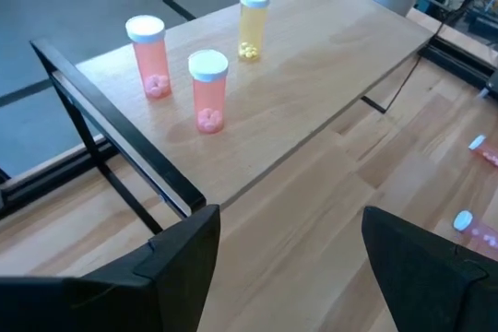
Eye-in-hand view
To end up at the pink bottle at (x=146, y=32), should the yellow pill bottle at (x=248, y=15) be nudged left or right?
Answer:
Left
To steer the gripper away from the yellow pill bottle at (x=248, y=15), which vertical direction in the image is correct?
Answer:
Down
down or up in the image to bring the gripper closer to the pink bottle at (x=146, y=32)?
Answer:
Up
